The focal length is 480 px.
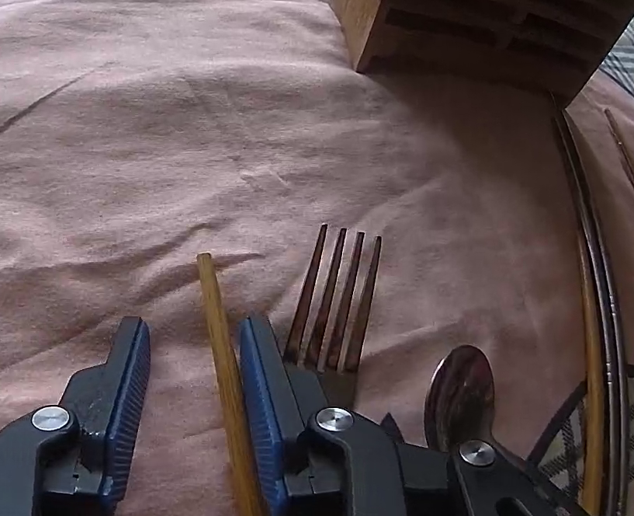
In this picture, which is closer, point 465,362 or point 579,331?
point 465,362

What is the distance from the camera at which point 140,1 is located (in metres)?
0.177

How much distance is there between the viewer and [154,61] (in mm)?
162

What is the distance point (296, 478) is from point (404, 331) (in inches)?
2.97

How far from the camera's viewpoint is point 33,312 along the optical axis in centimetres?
10.9

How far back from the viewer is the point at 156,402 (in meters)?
0.111

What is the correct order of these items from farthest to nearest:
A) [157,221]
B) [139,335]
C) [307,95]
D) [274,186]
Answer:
[307,95] > [274,186] > [157,221] > [139,335]

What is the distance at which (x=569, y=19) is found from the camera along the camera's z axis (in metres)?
0.184

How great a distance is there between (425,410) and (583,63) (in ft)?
0.648

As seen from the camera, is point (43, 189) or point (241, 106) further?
point (241, 106)

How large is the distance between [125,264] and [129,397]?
46 millimetres

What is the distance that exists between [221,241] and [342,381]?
5.3cm

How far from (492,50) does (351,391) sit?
0.164 meters

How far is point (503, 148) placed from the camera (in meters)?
0.199

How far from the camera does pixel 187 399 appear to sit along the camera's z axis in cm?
11.4

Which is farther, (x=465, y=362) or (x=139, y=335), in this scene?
(x=465, y=362)

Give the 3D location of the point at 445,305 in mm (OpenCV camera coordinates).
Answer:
(43, 16, 153)

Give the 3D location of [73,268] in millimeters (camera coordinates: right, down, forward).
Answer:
(-65, 4, 118)

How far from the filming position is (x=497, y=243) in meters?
0.172

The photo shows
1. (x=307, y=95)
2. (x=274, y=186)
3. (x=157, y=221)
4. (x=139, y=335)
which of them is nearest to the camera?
(x=139, y=335)

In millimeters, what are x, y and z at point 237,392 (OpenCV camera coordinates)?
(-19, 34, 117)

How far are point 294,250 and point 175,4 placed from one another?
0.126 meters

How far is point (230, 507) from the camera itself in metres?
0.106
